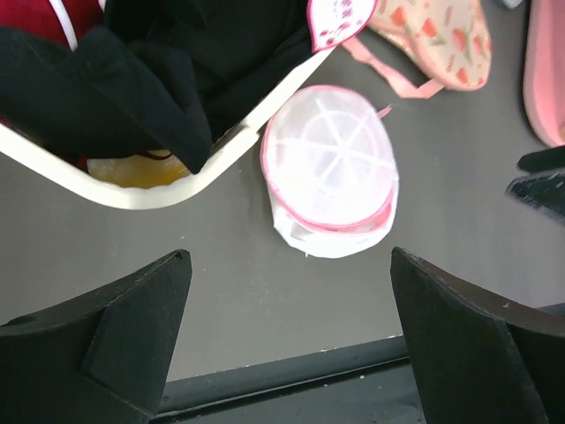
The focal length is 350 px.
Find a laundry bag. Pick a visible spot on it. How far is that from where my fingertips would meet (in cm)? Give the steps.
Where the fingertips would meet: pixel (289, 257), depth ≈ 14.9 cm
Laundry bag: pixel (328, 163), depth ≈ 35.2 cm
Forward = object depth − fingertip depth = 35.2 − 14.9 = 20.3 cm
Right of the fingertips ≈ 4.2 cm
Down from the fingertips ≈ -6.9 cm
Total distance = √(forward² + right² + down²) = √(20.3² + 4.2² + (-6.9)²) = 21.8 cm
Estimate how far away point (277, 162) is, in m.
0.344
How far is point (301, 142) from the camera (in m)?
0.349
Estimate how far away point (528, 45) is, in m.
0.572
